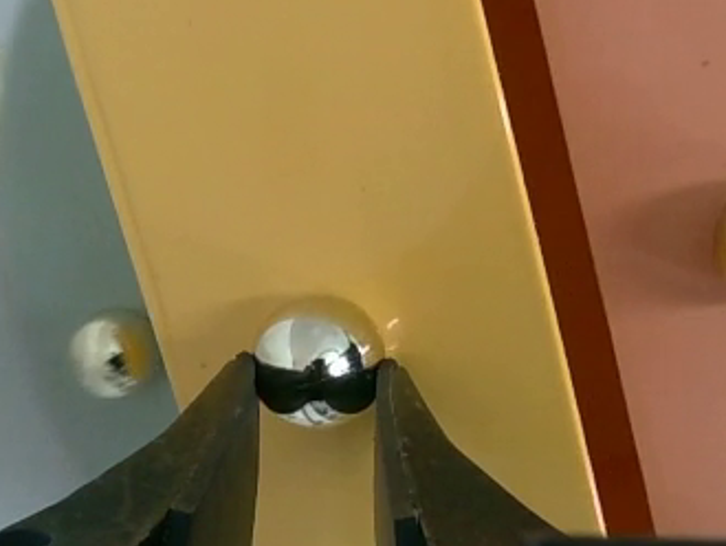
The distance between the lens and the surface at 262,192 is 15.0 centimeters.
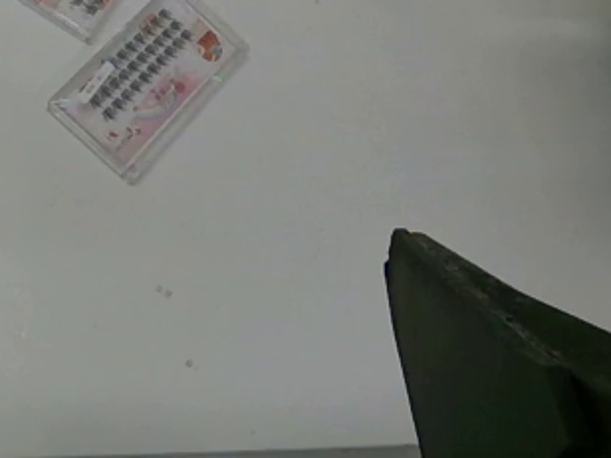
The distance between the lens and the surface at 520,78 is 58.7 centimeters.
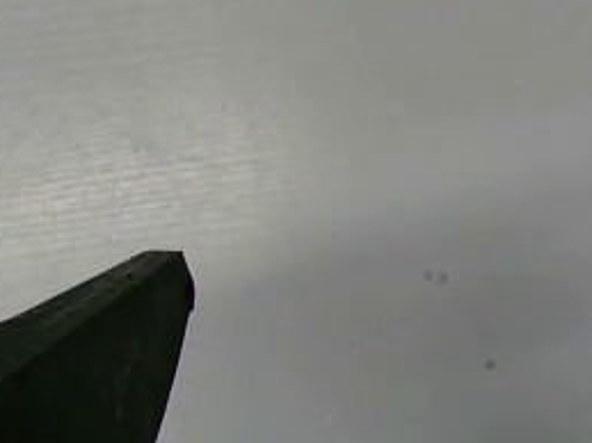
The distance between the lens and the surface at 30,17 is 34.0 centimeters.
